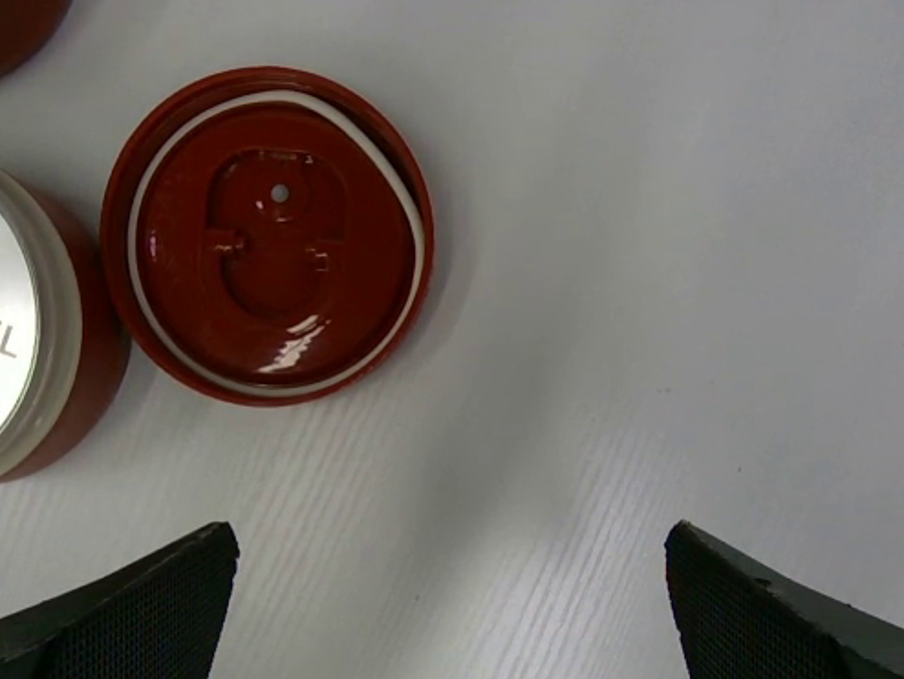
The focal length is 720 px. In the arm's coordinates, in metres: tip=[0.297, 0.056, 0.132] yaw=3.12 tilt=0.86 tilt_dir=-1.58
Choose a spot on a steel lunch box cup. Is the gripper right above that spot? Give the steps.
Steel lunch box cup: at (0, 339)
Going straight down, the gripper lands at: (453, 487)
Offset right in the image ≈ -0.166 m
Offset up in the image ≈ 0.053 m
Image right, in the arm's axes = (cos(yaw), sin(yaw)) = (cos(3.12), sin(3.12)) = (-1.000, 0.022)
Image up, in the arm's axes = (-sin(yaw), cos(yaw)) = (-0.022, -1.000)
Move = offset right · image right + offset up · image up = -0.166 · (-1.000, 0.022) + 0.053 · (-0.022, -1.000) = (0.165, -0.057) m
Target = tip + move = (0.297, 0.056) + (0.165, -0.057) = (0.462, -0.001) m
Distance to move = √(0.165² + (-0.057)²) = 0.175 m
Lined up (within 0.02 m)? 0.175 ≥ 0.02, so no
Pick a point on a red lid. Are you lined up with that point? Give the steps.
Red lid: at (269, 226)
Going straight down, the gripper lands at: (453, 487)
Offset right in the image ≈ -0.066 m
Offset up in the image ≈ 0.095 m
Image right, in the arm's axes = (cos(yaw), sin(yaw)) = (cos(3.12), sin(3.12)) = (-1.000, 0.022)
Image up, in the arm's axes = (-sin(yaw), cos(yaw)) = (-0.022, -1.000)
Move = offset right · image right + offset up · image up = -0.066 · (-1.000, 0.022) + 0.095 · (-0.022, -1.000) = (0.064, -0.096) m
Target = tip + move = (0.297, 0.056) + (0.064, -0.096) = (0.361, -0.040) m
Distance to move = √(0.064² + (-0.096)²) = 0.115 m
Lined up (within 0.02 m)? 0.115 ≥ 0.02, so no
